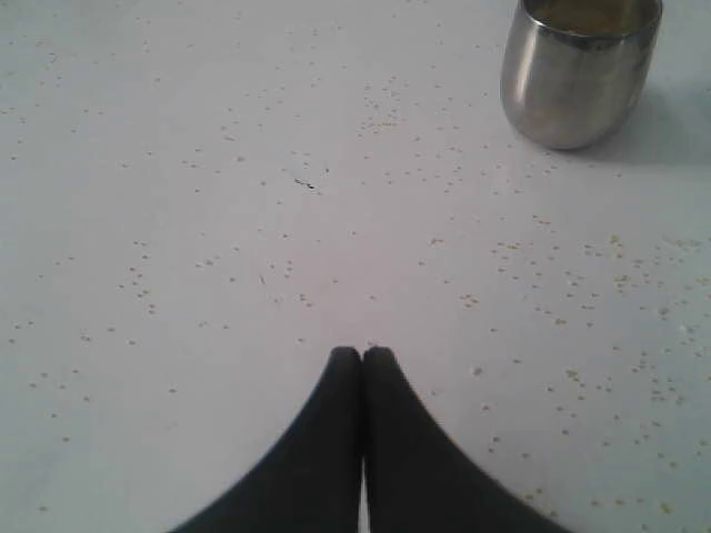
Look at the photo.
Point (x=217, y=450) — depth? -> The camera is 0.226m from point (x=217, y=450).
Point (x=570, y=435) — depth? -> Approximately 0.218m.
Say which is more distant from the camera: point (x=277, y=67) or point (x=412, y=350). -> Point (x=277, y=67) is more distant.
